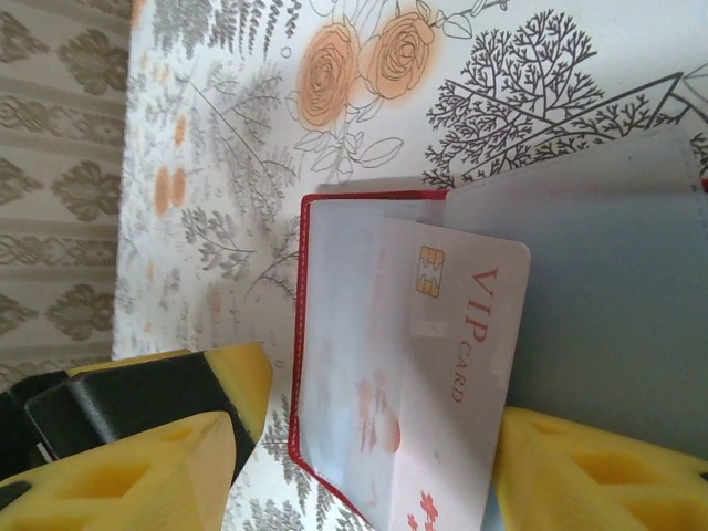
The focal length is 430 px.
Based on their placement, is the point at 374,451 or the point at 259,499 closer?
the point at 374,451

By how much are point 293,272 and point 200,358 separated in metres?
0.057

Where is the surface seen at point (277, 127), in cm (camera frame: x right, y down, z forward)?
(-3.6, -6.2, 19.6)

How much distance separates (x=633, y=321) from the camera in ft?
0.257

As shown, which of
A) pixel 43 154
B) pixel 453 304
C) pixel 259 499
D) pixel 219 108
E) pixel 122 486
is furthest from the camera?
pixel 43 154

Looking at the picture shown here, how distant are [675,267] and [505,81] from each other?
2.36 inches

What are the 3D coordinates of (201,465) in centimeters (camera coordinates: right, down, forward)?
(-2.8, 3.6, 7.6)

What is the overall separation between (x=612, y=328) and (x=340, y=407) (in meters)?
0.085

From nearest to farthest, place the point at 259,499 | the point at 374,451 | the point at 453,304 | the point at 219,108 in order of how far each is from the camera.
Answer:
the point at 453,304 < the point at 374,451 < the point at 259,499 < the point at 219,108

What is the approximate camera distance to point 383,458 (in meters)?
0.115

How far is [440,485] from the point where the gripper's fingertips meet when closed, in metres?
0.022

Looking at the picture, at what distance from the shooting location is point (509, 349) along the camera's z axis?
80 millimetres

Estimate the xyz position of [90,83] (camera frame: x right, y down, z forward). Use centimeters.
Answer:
(-29.7, -20.2, 47.5)

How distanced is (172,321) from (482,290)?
10.82 inches

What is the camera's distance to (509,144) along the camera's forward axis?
0.106 metres

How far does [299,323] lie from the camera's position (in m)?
0.161

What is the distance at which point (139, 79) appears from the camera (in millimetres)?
397

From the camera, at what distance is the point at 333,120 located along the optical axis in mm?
163

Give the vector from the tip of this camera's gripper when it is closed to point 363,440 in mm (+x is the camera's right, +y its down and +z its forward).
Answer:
(1, 15, 32)

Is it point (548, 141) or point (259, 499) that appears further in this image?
point (259, 499)

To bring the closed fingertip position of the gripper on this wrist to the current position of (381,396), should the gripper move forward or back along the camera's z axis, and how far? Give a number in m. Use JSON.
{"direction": "forward", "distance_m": 0.024}

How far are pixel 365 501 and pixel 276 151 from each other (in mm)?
146

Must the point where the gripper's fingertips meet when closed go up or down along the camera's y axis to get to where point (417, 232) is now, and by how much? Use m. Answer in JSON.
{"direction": "up", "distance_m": 0.043}

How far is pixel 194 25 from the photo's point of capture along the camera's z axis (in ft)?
0.932

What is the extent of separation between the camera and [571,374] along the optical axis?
0.086m

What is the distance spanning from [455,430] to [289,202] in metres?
0.123
